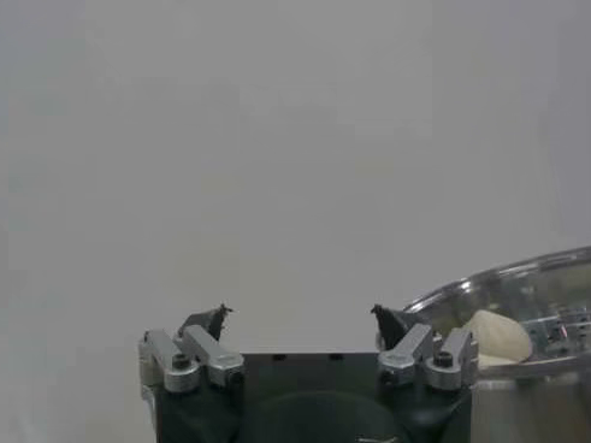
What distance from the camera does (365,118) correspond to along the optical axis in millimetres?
691

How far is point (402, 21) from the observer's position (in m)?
0.697

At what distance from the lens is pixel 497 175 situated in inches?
27.70

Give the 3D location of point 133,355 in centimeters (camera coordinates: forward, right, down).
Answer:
(64.9, -27.3, 22.5)

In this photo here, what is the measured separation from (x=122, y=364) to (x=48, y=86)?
0.474 m

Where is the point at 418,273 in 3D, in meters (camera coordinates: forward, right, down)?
(0.692, 0.212, 0.091)

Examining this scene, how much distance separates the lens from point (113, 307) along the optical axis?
64.5 centimetres

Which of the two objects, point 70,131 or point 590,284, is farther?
point 70,131

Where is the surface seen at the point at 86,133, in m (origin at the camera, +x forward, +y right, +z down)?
(0.637, -0.346, -0.146)

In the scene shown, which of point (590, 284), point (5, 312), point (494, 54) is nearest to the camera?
point (590, 284)

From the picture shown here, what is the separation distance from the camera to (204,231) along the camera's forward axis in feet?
2.176

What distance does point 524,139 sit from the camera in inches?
27.85

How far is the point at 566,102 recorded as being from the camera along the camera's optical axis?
2.339 ft

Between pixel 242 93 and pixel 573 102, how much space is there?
1.914ft

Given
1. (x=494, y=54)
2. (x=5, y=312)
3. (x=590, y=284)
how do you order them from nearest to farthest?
1. (x=590, y=284)
2. (x=5, y=312)
3. (x=494, y=54)

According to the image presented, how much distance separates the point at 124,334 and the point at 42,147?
0.334m

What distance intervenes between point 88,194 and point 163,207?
123 mm

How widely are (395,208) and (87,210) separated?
1.703 feet

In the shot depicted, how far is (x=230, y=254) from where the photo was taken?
2.193 feet

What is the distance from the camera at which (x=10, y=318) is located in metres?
0.620

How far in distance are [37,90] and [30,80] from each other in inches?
0.80

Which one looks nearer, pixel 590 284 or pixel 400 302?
pixel 590 284

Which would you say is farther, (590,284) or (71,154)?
(71,154)
